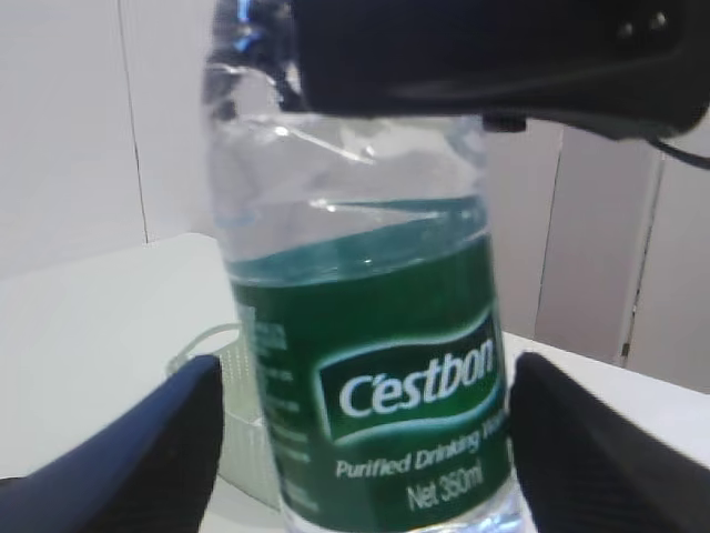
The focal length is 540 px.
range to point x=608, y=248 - 53 inches
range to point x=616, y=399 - 25 inches
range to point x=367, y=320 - 4 inches
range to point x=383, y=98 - 4 inches
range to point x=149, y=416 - 4 inches
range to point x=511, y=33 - 4 inches
